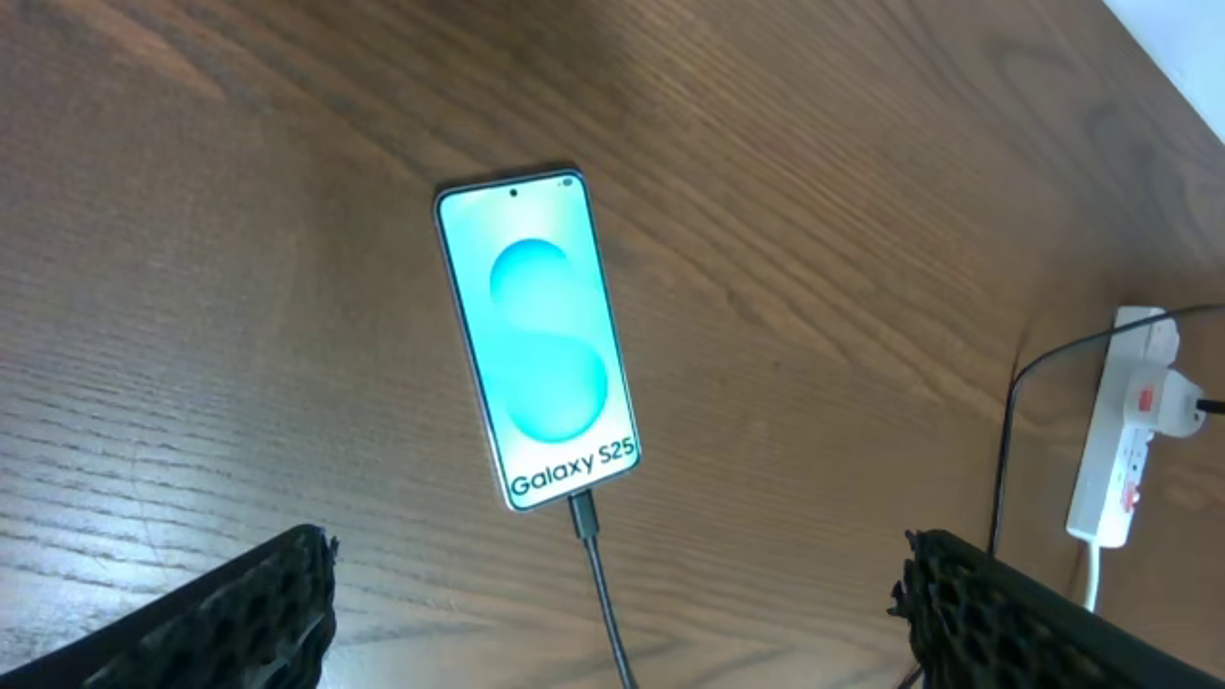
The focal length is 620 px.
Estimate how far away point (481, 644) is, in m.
0.290
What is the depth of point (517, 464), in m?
0.283
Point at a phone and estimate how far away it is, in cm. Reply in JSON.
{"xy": [517, 226], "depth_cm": 27.4}
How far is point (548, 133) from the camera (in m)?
0.285
